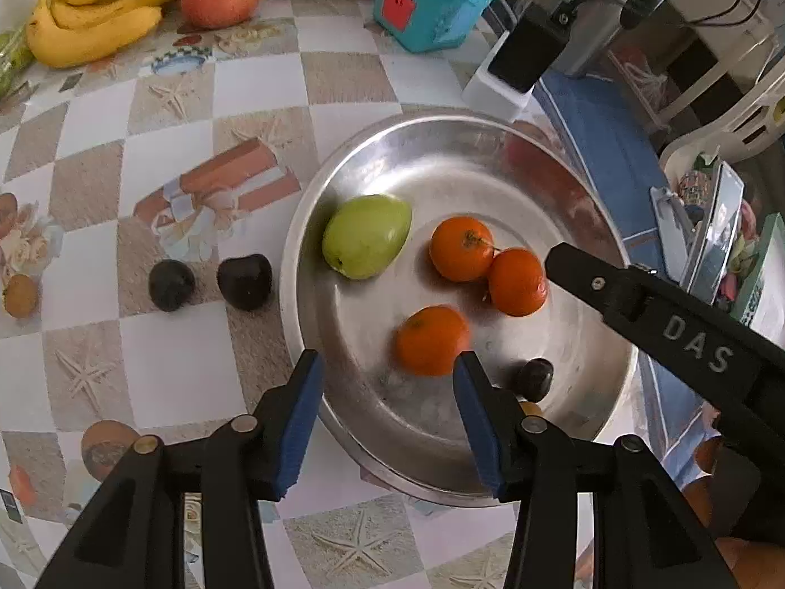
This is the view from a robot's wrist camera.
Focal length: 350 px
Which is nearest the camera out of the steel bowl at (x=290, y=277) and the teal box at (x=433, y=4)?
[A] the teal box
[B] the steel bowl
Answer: [B]
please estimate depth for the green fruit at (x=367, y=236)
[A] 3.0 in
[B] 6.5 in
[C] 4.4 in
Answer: [B]
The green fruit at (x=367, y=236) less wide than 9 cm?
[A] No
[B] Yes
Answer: [B]
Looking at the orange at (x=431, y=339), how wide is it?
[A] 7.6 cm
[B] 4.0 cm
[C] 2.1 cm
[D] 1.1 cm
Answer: [B]
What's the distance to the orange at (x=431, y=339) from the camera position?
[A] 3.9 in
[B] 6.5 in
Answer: [B]
